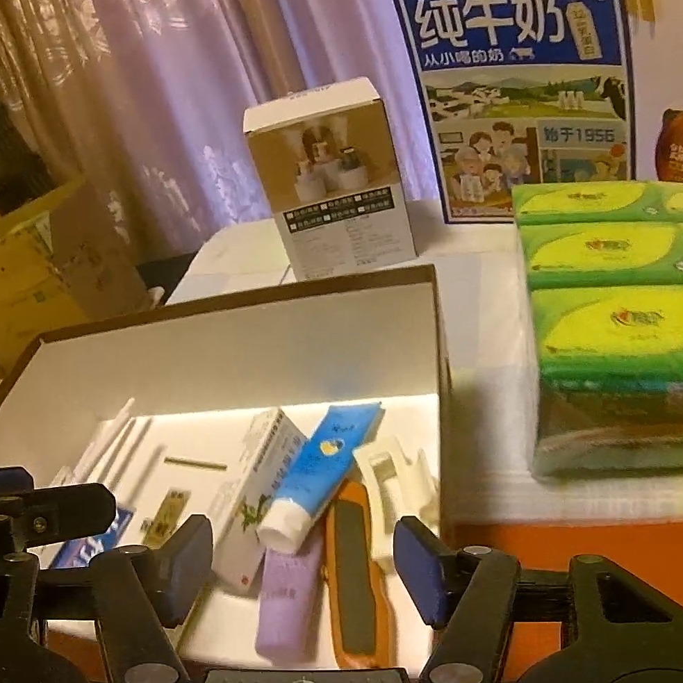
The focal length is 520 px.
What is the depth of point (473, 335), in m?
0.43
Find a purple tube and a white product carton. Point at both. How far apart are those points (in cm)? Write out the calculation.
Purple tube: at (284, 596), depth ≈ 29.2 cm
White product carton: at (333, 179), depth ≈ 47.0 cm
Offset across the image ≈ 33.1 cm
Depth offset = 47.0 − 29.2 = 17.8 cm
Straight-line distance = √(offset across the image² + depth offset²) = √(33.1² + 17.8²) = 37.6 cm
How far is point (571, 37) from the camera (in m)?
0.35
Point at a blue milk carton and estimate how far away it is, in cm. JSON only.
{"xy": [513, 96], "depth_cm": 42.2}
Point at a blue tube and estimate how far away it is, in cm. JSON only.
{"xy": [326, 471], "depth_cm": 34.6}
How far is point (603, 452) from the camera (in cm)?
28.0
